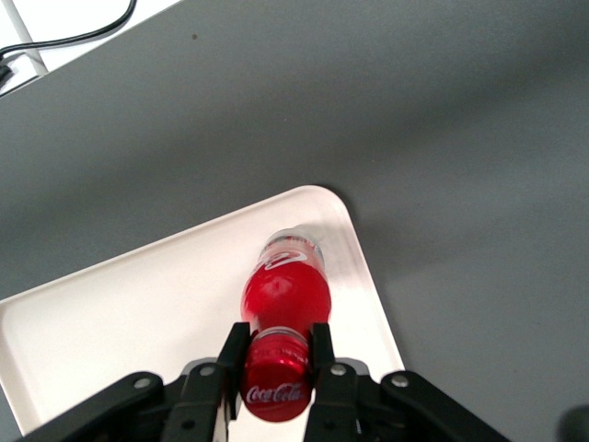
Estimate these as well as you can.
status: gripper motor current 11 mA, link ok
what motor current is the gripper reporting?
The gripper motor current is 11 mA.
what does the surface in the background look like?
plain, smooth grey
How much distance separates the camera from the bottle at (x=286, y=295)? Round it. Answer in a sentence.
I'd estimate 6 in.
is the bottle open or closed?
closed, cap on
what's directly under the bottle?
a cream tray
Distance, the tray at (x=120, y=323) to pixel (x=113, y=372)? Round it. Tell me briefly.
~2 in
